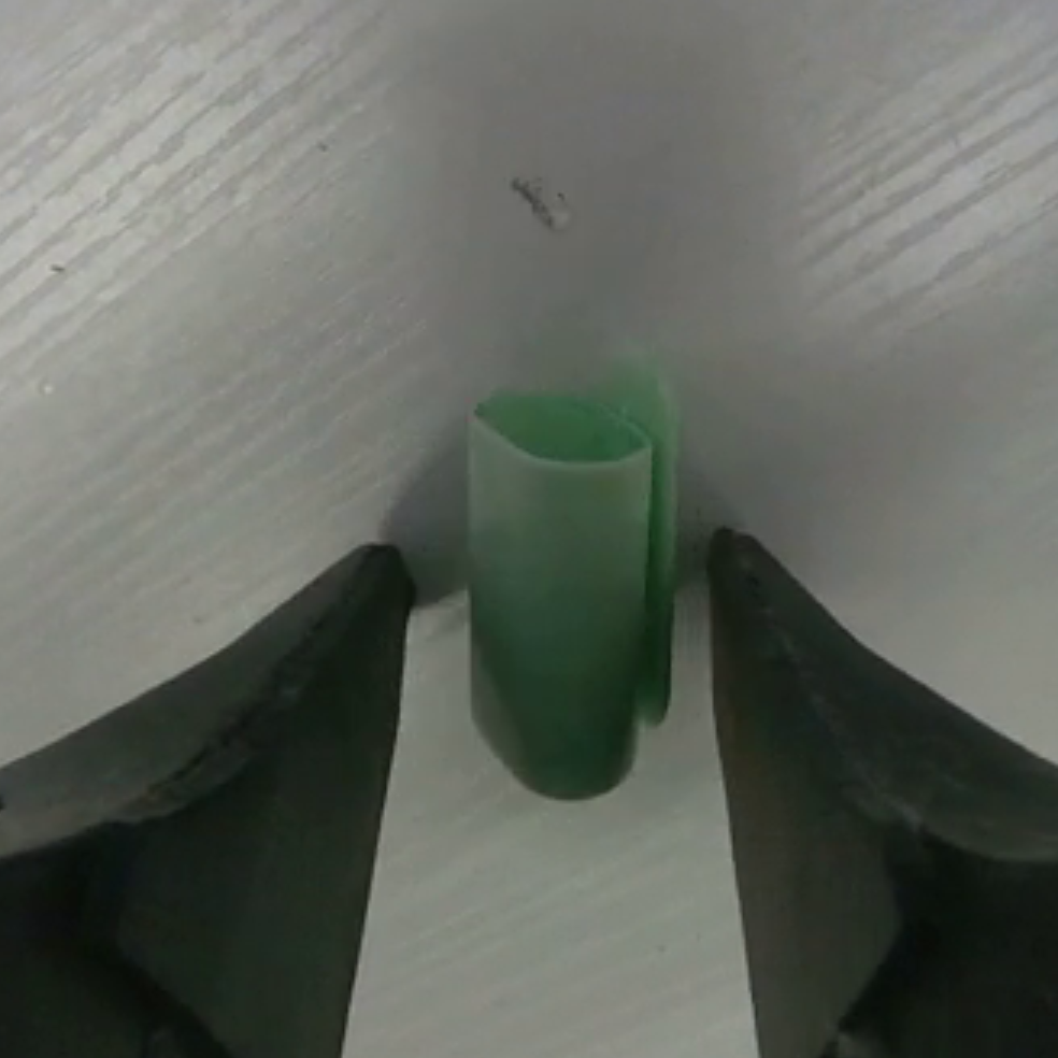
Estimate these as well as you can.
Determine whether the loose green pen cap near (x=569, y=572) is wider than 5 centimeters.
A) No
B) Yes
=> A
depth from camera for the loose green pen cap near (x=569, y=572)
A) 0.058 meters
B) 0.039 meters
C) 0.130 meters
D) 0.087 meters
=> C
